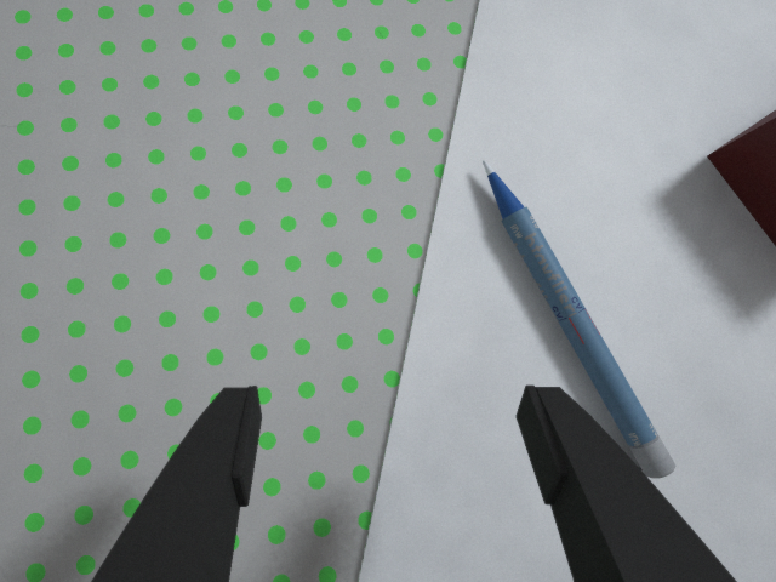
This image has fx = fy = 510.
Tell me whether the jaws would still fall short of the pen once pushed 0.8 inches along their axis. Return a boolean. true
Let me know the depth of the spot at 97,9. No need to be exact. Don't use digits. eight inches
What is the forward (approach-axis) distance from the jaw tips to the spot at 364,323? No need to be exact. Don't use digits. two inches
how far is the spot at 395,103 in front of gripper along the direction its pointing
No need to be exact. Don't use digits. five inches
Must the jaws be moved left so they line up with the pen? Return a boolean. false
how much do we shift the wrist sideways to center the fingers on the spot at 97,9
No need to be exact. Don't use digits. left four inches
